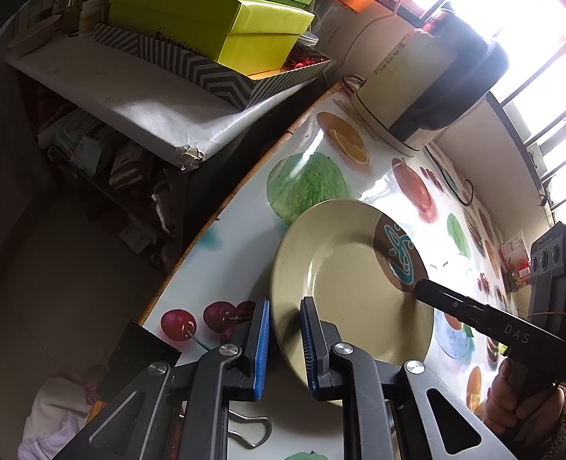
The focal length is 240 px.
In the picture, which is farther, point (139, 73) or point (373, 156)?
point (373, 156)

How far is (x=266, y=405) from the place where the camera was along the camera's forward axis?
10.4cm

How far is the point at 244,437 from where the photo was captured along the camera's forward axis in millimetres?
89

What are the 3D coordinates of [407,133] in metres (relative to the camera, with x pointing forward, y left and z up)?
(0.278, -0.176, 0.139)

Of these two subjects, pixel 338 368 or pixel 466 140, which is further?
pixel 466 140

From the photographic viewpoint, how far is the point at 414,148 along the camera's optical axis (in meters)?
0.30

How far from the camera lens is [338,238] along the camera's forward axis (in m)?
0.16

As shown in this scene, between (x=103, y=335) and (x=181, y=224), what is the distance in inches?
21.90

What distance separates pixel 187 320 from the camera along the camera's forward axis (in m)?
0.11

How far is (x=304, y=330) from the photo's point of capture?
3.74 inches

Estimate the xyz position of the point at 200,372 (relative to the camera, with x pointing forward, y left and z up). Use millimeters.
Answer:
(62, 27, -45)

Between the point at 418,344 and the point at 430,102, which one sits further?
the point at 430,102

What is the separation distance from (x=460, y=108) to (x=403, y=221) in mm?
149

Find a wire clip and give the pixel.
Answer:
[254, 431]

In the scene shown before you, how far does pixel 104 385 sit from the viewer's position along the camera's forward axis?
0.235 ft

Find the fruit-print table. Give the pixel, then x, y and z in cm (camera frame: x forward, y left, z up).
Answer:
(246, 237), at (14.5, 2.3, -0.4)

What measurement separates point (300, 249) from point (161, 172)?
0.39 metres

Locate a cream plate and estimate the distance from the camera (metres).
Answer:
[345, 286], 0.148 metres

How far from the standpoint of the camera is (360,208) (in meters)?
0.17

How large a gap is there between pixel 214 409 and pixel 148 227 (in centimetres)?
42.9
